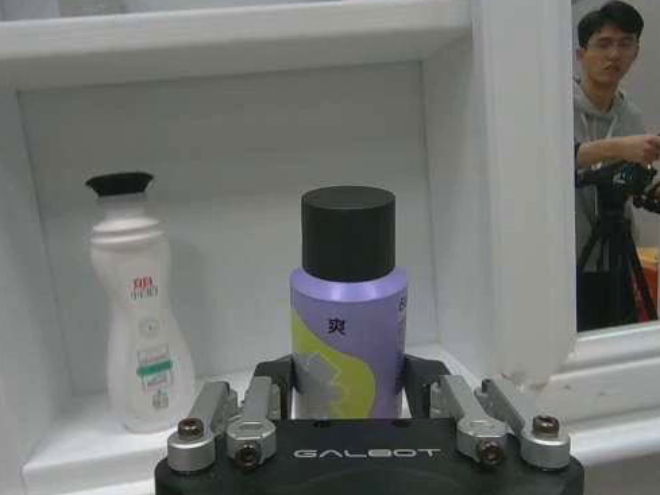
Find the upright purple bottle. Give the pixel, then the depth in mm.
[347, 324], 187 mm
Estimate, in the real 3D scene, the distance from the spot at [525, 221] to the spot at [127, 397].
240 mm
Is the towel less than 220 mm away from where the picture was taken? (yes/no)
not in view
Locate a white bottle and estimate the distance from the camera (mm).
[136, 306], 295 mm
